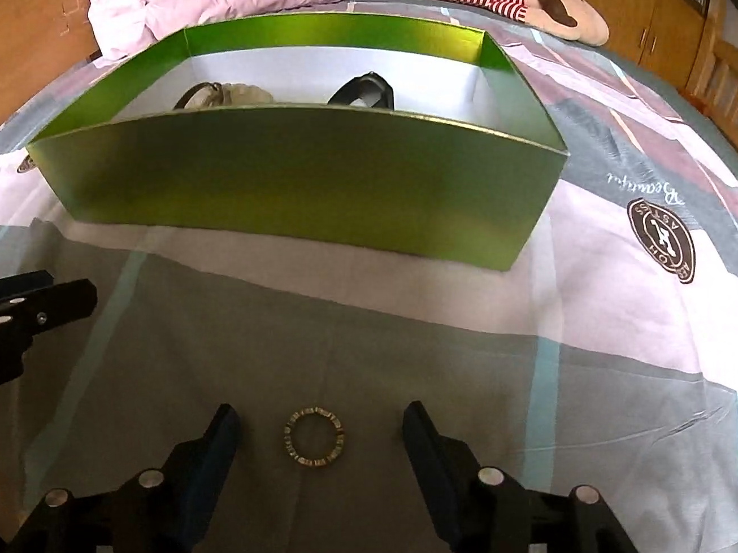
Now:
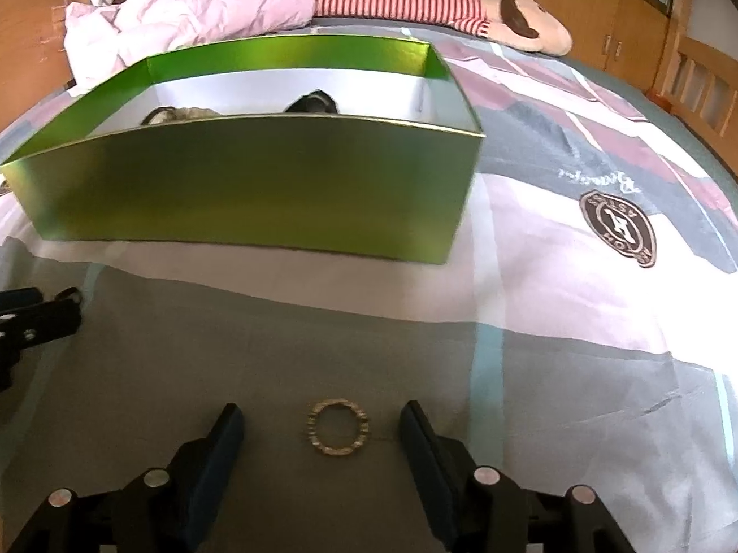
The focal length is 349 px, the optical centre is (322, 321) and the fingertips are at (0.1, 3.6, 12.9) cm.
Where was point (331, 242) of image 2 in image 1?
[397, 242]
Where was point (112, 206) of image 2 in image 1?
[150, 189]
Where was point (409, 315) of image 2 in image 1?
[474, 325]
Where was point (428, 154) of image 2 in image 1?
[505, 165]
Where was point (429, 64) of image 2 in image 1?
[486, 53]
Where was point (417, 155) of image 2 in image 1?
[493, 164]
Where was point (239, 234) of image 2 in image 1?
[301, 229]
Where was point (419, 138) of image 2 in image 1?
[497, 147]
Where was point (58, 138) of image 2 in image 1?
[87, 117]
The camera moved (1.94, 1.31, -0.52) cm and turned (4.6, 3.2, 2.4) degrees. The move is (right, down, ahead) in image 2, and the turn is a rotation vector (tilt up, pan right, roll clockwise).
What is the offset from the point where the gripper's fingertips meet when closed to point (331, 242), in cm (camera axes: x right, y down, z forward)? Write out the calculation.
Same point in image 1: (397, 242)
Lens distortion: small
Corrected for the turn = (397, 242) rotated by (-4.6, -3.2, -2.4) degrees = (373, 269)
Disparity in x = 373 - 331 = 42 px
Pixels from centre = 373 - 322 = 51 px
Depth = (focal length * move right - pixels from centre * move ahead) / disparity = (349 * 1.94 - 51 * (-0.52)) / 42 = (677.06 - (-26.52)) / 42 = 703.58 / 42 = 16.8 cm
Right of the camera = (x - centre x) * depth / focal length = (331 - 322) * 16.8 / 349 = 0.4 cm
Down from the camera = (y - centre y) * depth / focal length = (242 - 321) * 16.8 / 349 = -3.8 cm
From the fingertips = (right, down, depth) - fingertips = (0.4, -3.8, 16.8) - (0.1, 3.6, 12.9) = (0.3, -7.4, 3.9) cm
Between the fingers? no
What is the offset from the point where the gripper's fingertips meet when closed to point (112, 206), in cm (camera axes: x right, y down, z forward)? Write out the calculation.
Same point in image 1: (150, 189)
Lens distortion: too large to triangulate
Estimated depth: about 15.7 cm
Right of the camera: about -11.4 cm
Down from the camera: about -6.2 cm
From the fingertips = (right, down, depth) - fingertips = (-11.4, -6.2, 15.7) - (0.1, 3.6, 12.9) = (-11.5, -9.8, 2.8) cm
Between the fingers? no
